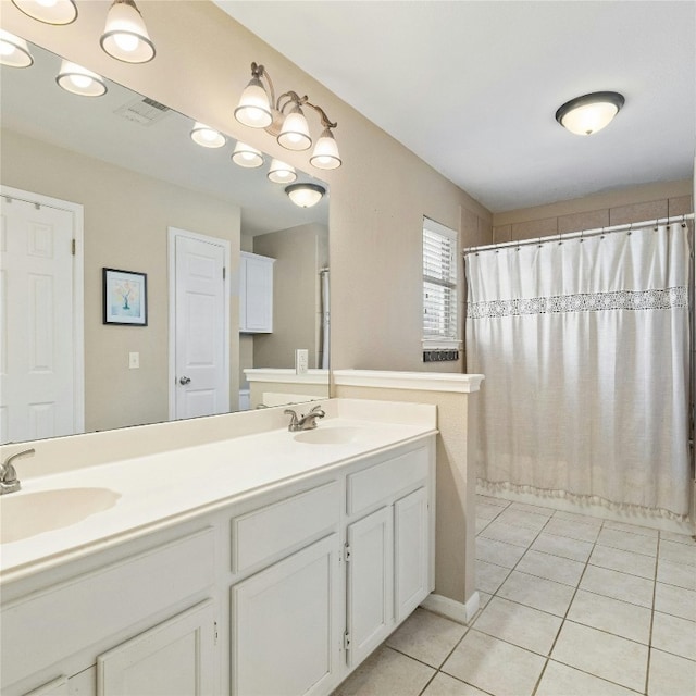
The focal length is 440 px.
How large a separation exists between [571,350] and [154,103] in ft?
9.50

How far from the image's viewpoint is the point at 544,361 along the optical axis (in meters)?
3.22

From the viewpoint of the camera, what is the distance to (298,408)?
2.07m

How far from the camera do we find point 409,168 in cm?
294

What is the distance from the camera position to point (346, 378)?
223cm

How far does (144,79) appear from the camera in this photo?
1477 mm

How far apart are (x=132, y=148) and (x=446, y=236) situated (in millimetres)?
2482

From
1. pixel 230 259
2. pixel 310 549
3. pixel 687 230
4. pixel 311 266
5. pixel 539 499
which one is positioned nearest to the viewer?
pixel 310 549

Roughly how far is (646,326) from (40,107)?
3.28 meters

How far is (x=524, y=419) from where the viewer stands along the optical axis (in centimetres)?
329

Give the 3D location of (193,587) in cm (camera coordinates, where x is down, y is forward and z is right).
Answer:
(53, 97, -34)

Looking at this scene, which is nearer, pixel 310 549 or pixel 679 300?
pixel 310 549

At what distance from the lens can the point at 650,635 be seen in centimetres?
176

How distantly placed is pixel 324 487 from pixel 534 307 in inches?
99.5

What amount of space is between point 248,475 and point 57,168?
106 cm

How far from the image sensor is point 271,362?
77.4 inches

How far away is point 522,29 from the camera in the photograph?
1851 millimetres

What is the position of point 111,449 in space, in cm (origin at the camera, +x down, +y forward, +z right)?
(32, 136, -74)

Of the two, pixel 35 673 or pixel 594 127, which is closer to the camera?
pixel 35 673

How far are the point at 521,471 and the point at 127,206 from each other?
309 cm

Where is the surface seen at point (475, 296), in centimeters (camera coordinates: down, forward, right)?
(-42, 357, 104)

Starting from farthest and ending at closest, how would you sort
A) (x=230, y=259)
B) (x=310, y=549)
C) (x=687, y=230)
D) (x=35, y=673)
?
1. (x=687, y=230)
2. (x=230, y=259)
3. (x=310, y=549)
4. (x=35, y=673)

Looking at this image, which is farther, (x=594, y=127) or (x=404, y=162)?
(x=404, y=162)
